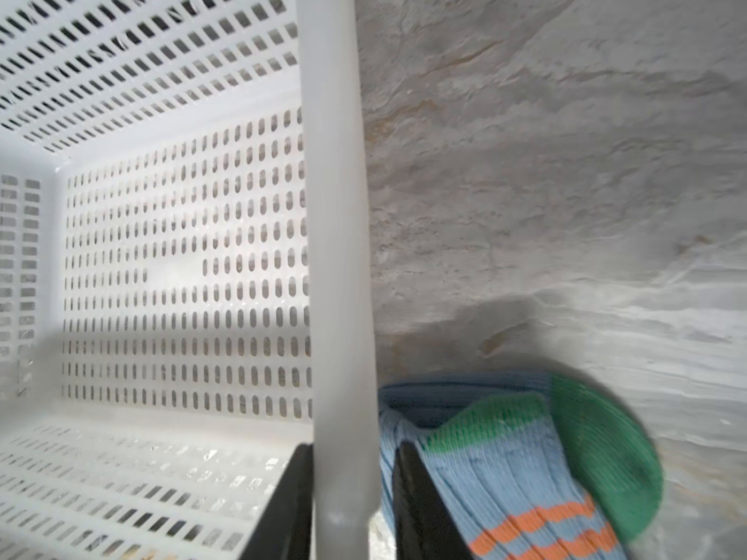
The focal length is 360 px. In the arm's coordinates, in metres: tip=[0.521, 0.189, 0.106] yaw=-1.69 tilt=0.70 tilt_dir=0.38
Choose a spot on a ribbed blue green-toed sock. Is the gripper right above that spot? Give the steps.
Ribbed blue green-toed sock: at (535, 529)
Going straight down, the gripper lands at: (362, 465)
Gap right in the picture ≈ 0.044 m
Gap up in the picture ≈ -0.046 m
Picture right, in the arm's axes = (cos(yaw), sin(yaw)) = (cos(-1.69), sin(-1.69)) = (-0.119, -0.993)
Picture up, in the arm's axes = (-sin(yaw), cos(yaw)) = (0.993, -0.119)
Move = gap right × picture right + gap up × picture up = 0.044 × (-0.119, -0.993) + (-0.046) × (0.993, -0.119) = (-0.051, -0.038) m
Target = tip + move = (0.521, 0.189) + (-0.051, -0.038) = (0.470, 0.151) m
Length of the move = √((-0.051)² + (-0.038)²) = 0.064 m
Lined up (within 0.02 m)? 0.064 ≥ 0.02, so no
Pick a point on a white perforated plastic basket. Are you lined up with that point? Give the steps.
White perforated plastic basket: at (114, 271)
Going straight down, the gripper lands at: (362, 465)
Gap right in the picture ≈ -0.231 m
Gap up in the picture ≈ 0.066 m
Picture right, in the arm's axes = (cos(yaw), sin(yaw)) = (cos(-1.69), sin(-1.69)) = (-0.119, -0.993)
Picture up, in the arm's axes = (-sin(yaw), cos(yaw)) = (0.993, -0.119)
Move = gap right × picture right + gap up × picture up = -0.231 × (-0.119, -0.993) + 0.066 × (0.993, -0.119) = (0.093, 0.222) m
Target = tip + move = (0.521, 0.189) + (0.093, 0.222) = (0.614, 0.411) m
Length of the move = √(0.093² + 0.222²) = 0.241 m
Lined up (within 0.02 m)? 0.241 ≥ 0.02, so no
